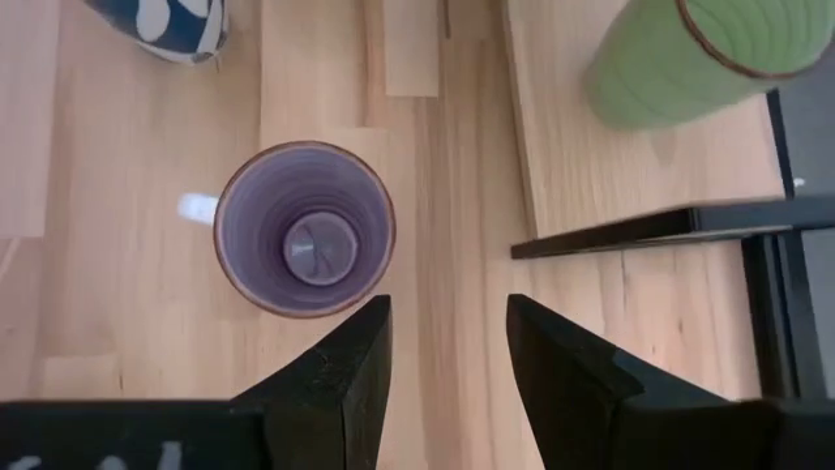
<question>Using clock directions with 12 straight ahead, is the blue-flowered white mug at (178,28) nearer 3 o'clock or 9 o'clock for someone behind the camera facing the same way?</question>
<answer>9 o'clock</answer>
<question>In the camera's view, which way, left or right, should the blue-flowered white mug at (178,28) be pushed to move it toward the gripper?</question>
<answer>Right</answer>
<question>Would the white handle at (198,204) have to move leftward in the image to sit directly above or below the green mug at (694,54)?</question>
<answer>No</answer>
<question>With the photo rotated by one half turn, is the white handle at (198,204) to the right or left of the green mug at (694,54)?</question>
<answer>Right</answer>
